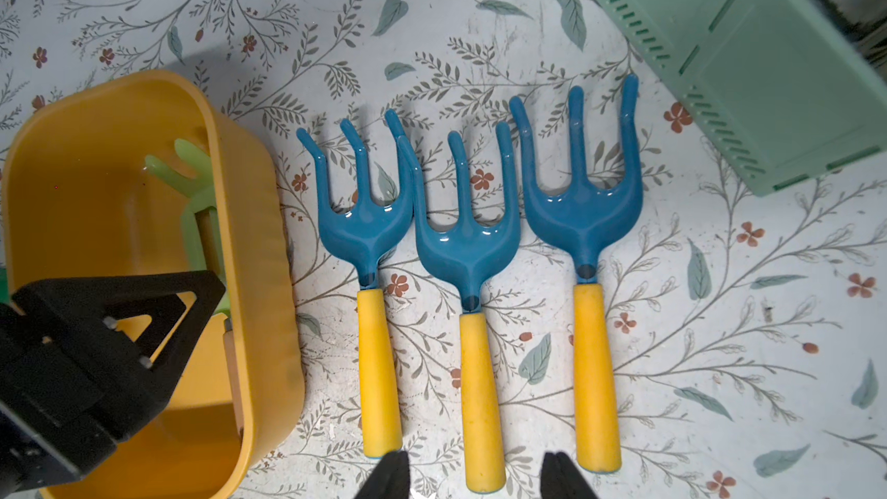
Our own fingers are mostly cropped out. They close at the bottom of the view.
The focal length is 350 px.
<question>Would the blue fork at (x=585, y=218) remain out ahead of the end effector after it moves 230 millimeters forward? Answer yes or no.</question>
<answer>No.</answer>
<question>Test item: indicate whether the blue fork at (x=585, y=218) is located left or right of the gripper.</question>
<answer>Right.</answer>
